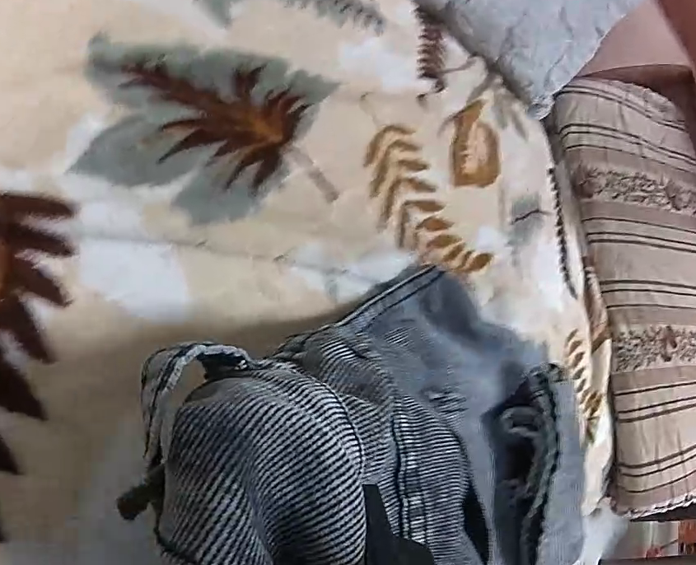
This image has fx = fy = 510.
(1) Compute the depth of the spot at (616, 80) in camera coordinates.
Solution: 82.4 cm.
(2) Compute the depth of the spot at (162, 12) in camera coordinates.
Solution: 22.8 cm.
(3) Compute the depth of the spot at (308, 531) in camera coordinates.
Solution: 9.5 cm.
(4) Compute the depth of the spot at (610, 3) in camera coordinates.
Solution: 60.5 cm.
